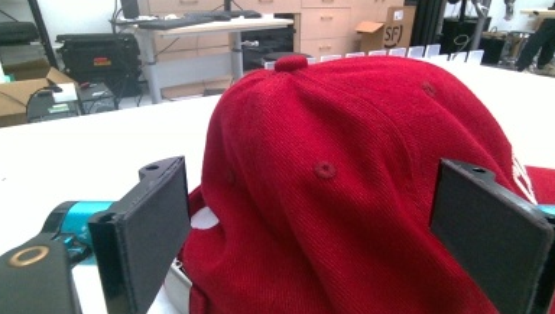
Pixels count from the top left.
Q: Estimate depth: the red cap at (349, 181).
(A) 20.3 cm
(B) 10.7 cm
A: B
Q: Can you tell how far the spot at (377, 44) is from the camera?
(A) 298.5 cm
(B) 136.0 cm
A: A
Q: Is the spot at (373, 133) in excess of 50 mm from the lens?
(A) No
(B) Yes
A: B
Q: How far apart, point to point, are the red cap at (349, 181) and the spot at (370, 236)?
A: 2.0 cm
